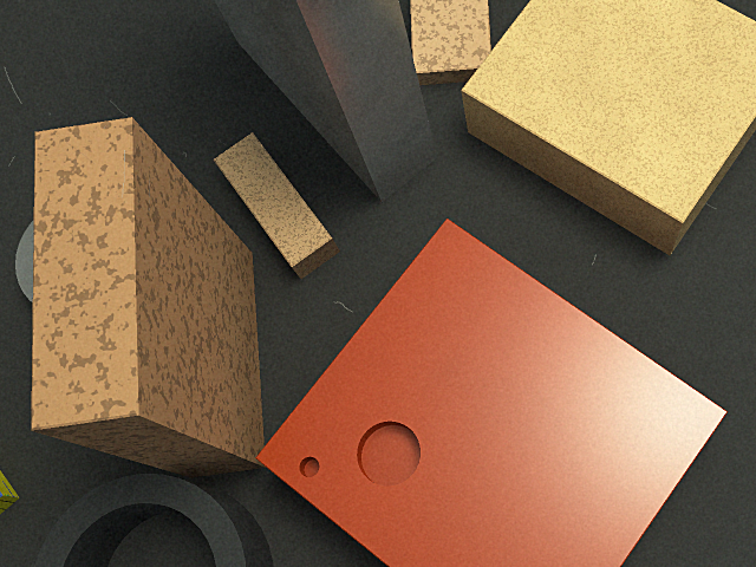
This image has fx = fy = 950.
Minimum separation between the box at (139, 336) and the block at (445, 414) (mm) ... 8
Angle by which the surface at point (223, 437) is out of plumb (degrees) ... 0
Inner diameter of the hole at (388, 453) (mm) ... 31
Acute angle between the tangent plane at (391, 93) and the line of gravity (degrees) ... 0
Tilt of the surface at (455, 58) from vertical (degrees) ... 90
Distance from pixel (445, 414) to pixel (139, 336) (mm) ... 158
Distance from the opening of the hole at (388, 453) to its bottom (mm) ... 12
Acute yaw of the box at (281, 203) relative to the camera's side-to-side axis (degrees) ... 55
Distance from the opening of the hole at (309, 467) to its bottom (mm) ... 10
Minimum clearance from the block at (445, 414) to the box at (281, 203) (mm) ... 51
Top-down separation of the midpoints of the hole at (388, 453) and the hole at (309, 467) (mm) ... 39
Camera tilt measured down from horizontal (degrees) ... 70
